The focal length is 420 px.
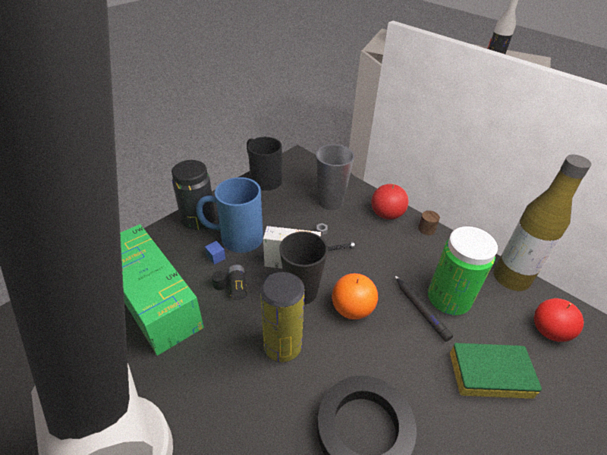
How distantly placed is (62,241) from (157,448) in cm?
32.5

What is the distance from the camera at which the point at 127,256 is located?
61.0cm

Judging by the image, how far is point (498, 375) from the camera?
543 mm

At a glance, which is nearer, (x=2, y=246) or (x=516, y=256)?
(x=2, y=246)

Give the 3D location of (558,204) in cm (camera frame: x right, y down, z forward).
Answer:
(34.5, -3.1, 57.0)

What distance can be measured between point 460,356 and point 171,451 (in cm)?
37.8

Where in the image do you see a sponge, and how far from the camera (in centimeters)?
(494,371), 54.7 centimeters

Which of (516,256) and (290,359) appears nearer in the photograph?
(290,359)

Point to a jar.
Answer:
(191, 192)

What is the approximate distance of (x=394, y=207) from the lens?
2.468 feet

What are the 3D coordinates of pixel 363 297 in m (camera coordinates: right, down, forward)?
(0.084, 0.098, 0.591)

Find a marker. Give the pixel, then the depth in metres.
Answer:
(425, 310), 0.628 metres

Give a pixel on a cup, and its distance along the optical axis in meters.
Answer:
[333,174], 0.741 meters

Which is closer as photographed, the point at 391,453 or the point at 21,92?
the point at 21,92

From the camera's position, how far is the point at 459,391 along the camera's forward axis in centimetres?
55.0

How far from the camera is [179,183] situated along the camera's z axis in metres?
0.687

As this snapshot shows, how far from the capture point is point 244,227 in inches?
26.86

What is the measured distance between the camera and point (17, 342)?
0.586m

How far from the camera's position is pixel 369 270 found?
2.300 feet

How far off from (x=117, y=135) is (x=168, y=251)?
220.9 cm

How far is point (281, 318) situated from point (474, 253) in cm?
26.8
